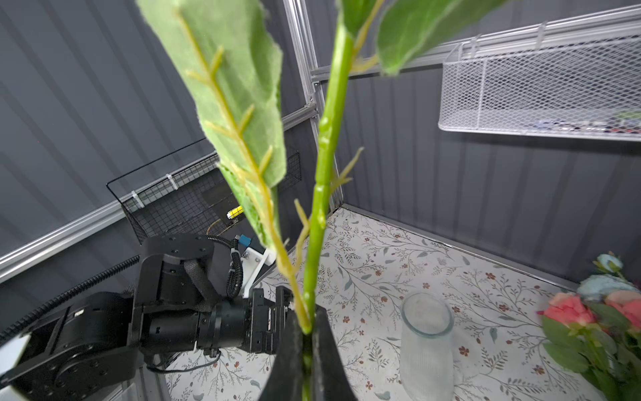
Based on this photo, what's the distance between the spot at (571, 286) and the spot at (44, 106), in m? 1.059 m
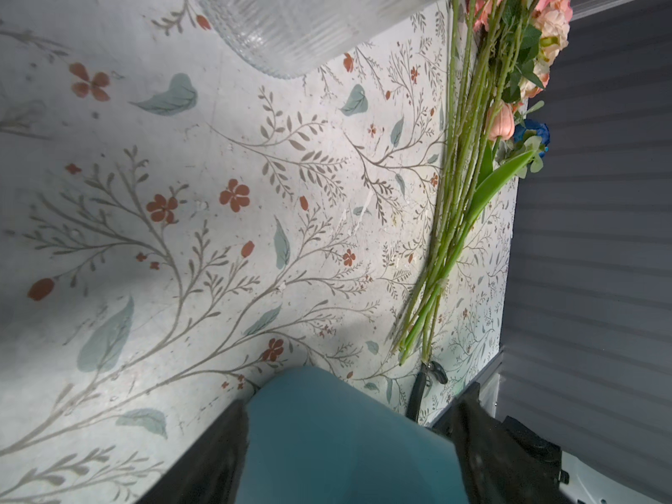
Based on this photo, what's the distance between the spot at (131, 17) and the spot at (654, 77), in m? 0.819 m
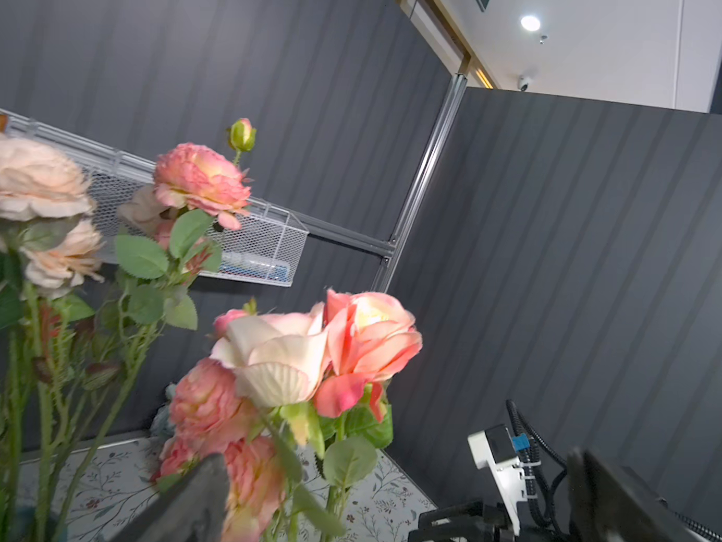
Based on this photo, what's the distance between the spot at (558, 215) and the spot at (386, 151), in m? 0.436 m
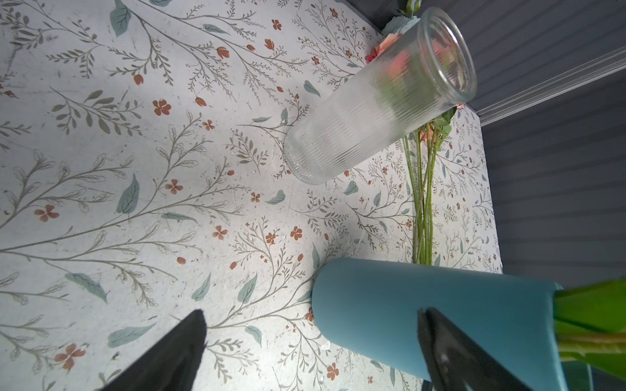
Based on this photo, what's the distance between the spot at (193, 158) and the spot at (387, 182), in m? 0.315 m
